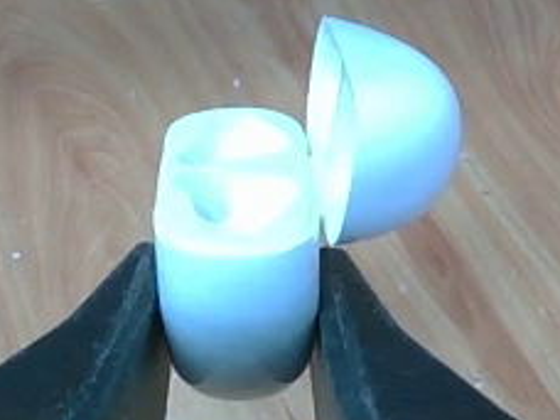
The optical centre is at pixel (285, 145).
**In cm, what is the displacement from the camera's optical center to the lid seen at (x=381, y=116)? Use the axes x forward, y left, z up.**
(11.3, -1.1, 0.3)

